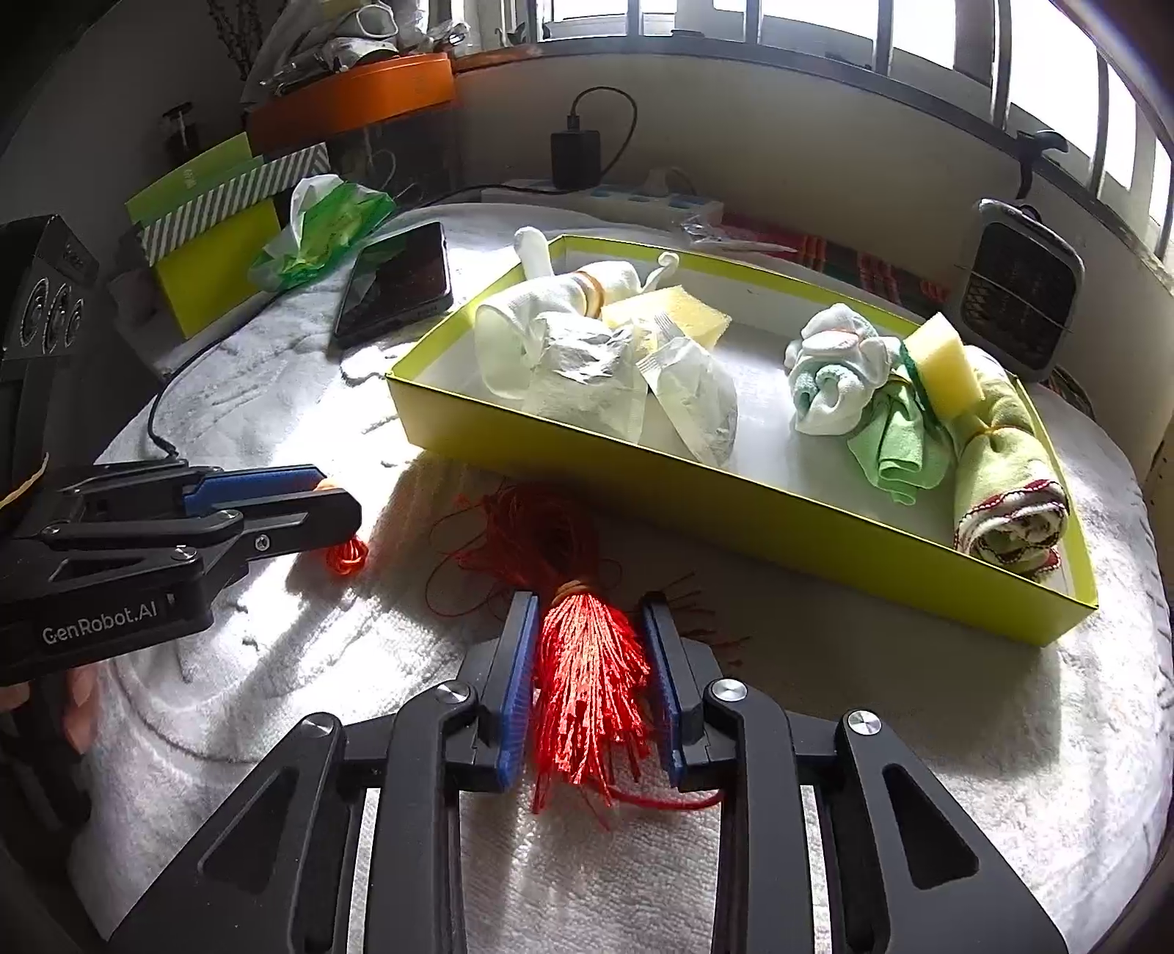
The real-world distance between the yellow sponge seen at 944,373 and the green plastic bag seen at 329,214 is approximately 475 millimetres.
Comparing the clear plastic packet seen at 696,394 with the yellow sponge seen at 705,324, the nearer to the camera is the clear plastic packet.
